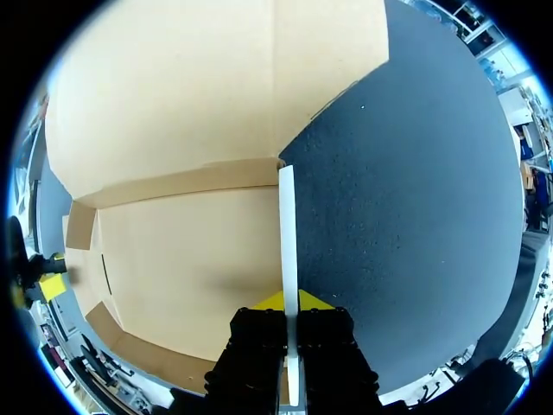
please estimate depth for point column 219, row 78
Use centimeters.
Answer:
About 9.9 cm from the camera.
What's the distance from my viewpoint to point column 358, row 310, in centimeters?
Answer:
Looks like 11.2 cm.
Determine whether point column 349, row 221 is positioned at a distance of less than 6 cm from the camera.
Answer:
No
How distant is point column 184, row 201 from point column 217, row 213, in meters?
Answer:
Around 0.026 m.
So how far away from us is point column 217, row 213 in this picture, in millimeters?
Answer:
104 mm.
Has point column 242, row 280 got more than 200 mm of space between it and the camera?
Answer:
No
